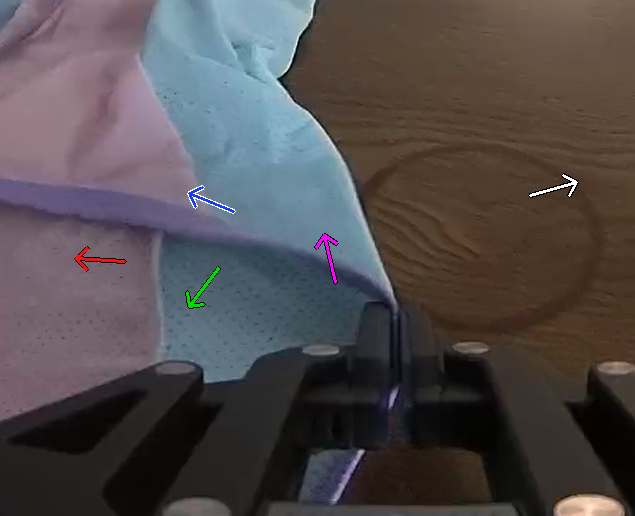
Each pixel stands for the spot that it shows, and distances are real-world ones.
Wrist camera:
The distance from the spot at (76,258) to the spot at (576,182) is 0.160 m.
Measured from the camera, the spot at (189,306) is 0.173 m away.
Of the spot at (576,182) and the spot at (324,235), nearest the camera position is the spot at (324,235).
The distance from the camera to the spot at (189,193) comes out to 0.193 m.
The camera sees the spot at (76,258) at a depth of 0.187 m.
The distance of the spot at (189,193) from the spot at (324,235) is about 0.045 m.
